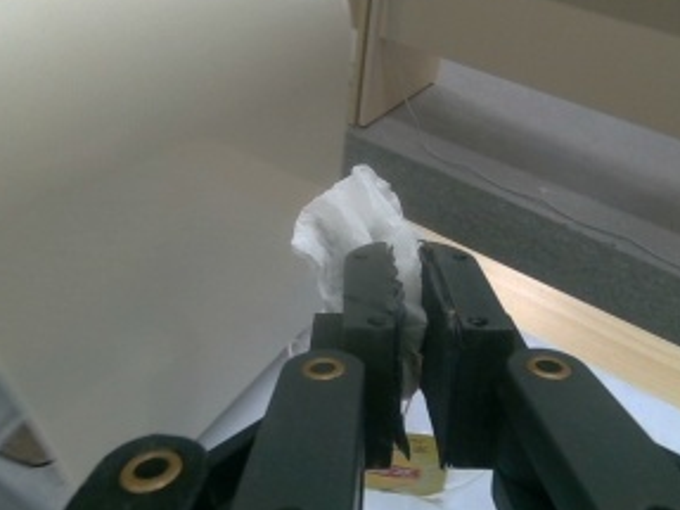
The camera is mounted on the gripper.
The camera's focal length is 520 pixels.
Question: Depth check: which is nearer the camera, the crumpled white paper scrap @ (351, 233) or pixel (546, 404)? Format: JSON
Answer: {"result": "pixel (546, 404)"}

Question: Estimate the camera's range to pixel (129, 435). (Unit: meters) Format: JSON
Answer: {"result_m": 0.189}

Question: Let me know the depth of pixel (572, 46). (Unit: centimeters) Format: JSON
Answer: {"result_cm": 129.8}

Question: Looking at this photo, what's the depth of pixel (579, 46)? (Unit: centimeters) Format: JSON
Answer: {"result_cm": 128.8}

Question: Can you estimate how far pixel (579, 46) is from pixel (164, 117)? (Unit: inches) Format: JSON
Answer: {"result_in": 55.7}

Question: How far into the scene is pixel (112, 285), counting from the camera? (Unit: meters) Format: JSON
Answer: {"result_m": 0.150}

